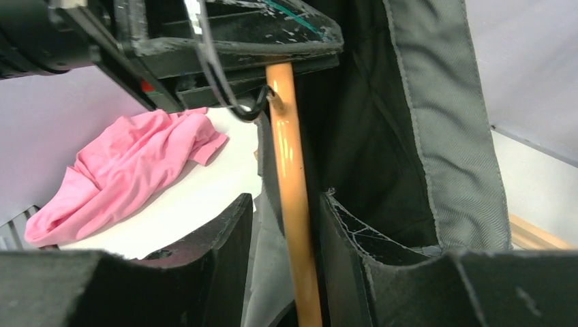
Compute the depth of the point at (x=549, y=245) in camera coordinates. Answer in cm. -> 39.8 cm.
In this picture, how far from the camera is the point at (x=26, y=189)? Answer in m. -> About 0.560 m from the camera.
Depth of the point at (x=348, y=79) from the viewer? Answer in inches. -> I'd say 6.7 in.
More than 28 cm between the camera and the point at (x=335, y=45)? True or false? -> False.
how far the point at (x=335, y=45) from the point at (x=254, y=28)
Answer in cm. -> They're about 3.6 cm apart.
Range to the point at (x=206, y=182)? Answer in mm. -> 562 mm, roughly.
